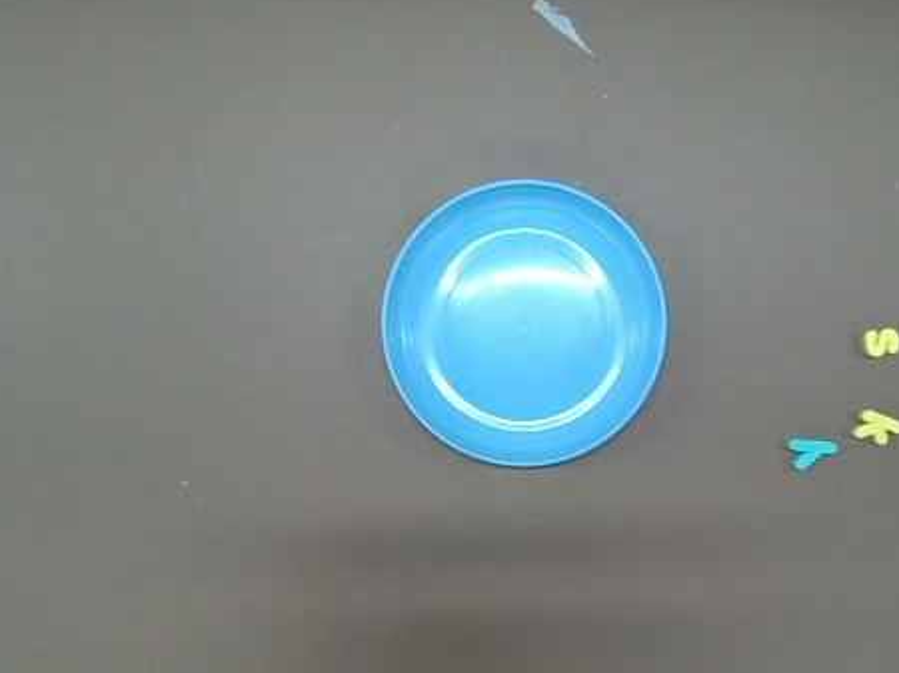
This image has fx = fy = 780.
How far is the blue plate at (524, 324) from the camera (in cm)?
54.3
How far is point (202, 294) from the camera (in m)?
0.56
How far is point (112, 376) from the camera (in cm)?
57.0
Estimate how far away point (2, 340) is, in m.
0.57
